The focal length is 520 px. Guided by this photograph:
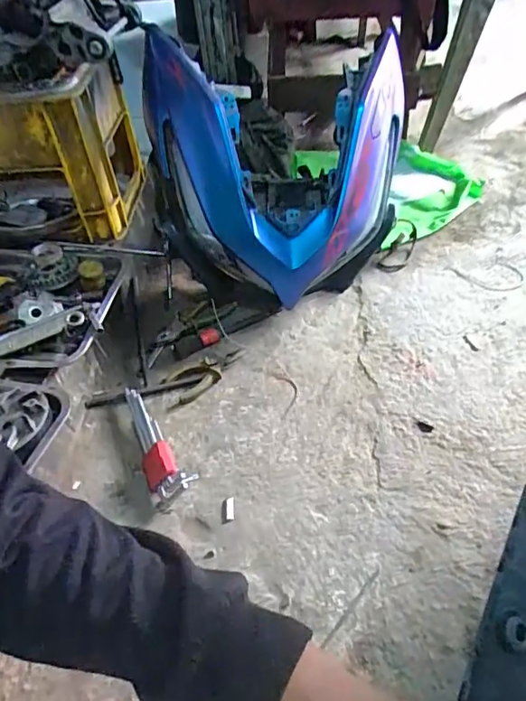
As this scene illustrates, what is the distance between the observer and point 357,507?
708mm

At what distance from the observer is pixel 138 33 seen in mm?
840

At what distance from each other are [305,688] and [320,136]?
4.935 feet

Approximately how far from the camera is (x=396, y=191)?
121.9 cm

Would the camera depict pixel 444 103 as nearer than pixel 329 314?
No

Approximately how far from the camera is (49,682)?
58.2 centimetres

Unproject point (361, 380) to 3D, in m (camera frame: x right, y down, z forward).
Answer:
(0.163, 0.050, 0.863)

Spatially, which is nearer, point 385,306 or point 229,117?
point 229,117

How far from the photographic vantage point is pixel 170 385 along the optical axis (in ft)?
2.830

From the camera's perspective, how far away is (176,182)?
123.8cm

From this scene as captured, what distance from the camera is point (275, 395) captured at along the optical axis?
2.776 ft

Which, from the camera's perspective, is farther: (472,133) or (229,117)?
(472,133)

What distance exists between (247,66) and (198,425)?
1.136 metres

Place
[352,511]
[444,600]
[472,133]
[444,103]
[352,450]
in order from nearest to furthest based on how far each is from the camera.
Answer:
[444,600] → [352,511] → [352,450] → [444,103] → [472,133]

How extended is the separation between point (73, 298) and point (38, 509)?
21.37 inches

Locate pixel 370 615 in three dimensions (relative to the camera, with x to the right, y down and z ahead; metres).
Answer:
(0.126, 0.312, 0.616)

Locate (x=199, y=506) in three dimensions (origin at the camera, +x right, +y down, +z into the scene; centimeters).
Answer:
(-8.8, 21.6, 72.4)

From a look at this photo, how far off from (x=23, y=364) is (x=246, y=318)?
38.2 centimetres

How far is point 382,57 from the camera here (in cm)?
84.5

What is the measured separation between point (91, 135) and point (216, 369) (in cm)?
43.1

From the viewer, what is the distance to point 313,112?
1.443 meters

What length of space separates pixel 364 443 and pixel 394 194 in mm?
660

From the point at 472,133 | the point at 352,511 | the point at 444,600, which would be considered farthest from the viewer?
the point at 472,133
